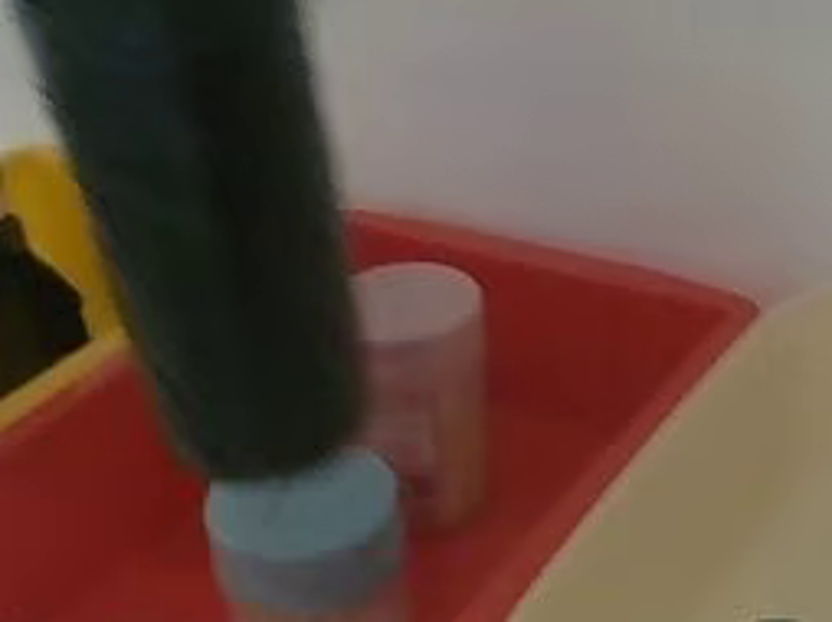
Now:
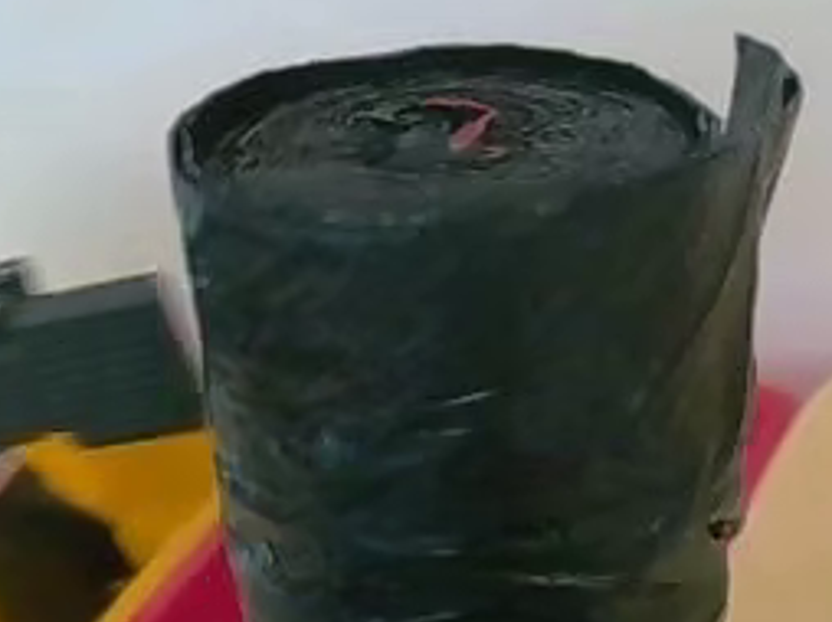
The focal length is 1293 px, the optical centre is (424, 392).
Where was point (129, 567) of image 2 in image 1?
[85, 342]
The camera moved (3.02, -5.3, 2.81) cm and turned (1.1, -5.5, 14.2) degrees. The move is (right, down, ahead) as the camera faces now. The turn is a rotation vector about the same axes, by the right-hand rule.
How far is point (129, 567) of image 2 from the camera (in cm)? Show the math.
Match in image 1: (85, 342)
Lens distortion: small
With the camera's turn undone = (85, 342) rotated by (-1.1, 5.5, -14.2) degrees = (215, 435)
Shift in y = 435 − 567 = -132 px
Pixels from centre = 435 − 392 = 43 px
Depth = (focal length × move down − pixels from centre × move ahead) ÷ shift = (1293 × (-5.3) − 43 × 2.81) ÷ (-132) = (-6852.9 − 120.83) ÷ (-132) = -6973.73 ÷ (-132) = 52.8 cm
